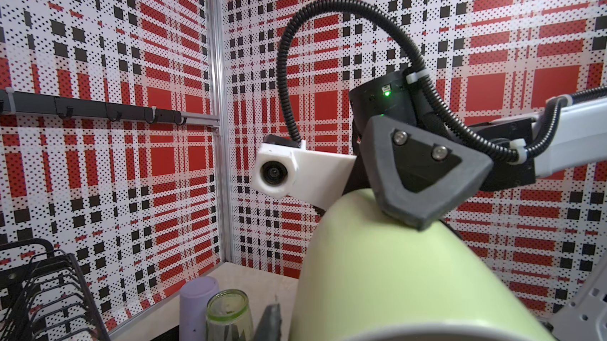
**Quick one: lateral offset from the jaws to the tumbler? Reply in plain English.**
0.163 m to the left, roughly.

**Determine the vertical component, in the gripper camera image, of the tumbler's offset from the gripper's pointing line. Reply in plain English.**
Should be 0.284 m down.

**Along the tool's pointing axis, how far past the tip is the tumbler? Reply in plain English.**
Still 0.188 m.

